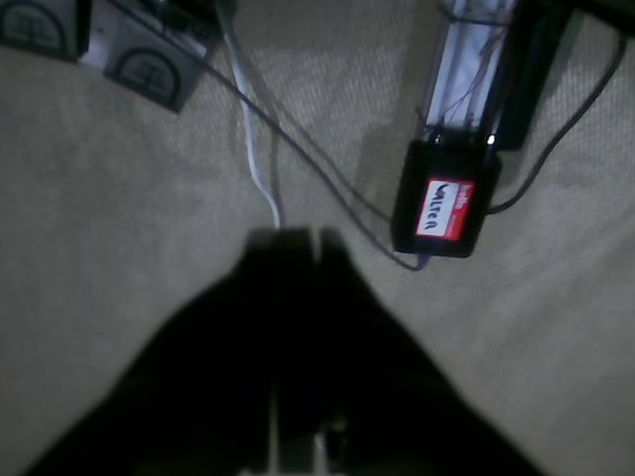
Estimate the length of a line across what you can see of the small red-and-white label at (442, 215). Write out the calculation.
True size ≈ 6.5 cm
Edge pixels: (437, 236), (451, 181)
Size in the image = √((451 - 437)² + (236 - 181)²) = 57 px
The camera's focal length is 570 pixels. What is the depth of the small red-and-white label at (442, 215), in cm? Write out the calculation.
Distance = focal length · true size / size in the image = 570 · 6.5 / 57 = 65.0 cm
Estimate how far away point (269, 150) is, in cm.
67.5
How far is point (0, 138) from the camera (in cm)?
66.9
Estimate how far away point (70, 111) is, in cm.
64.4
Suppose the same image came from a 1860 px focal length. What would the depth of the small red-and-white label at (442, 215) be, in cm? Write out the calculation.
Distance = focal length · true size / size in the image = 1860 · 6.5 / 57 = 212.1 cm
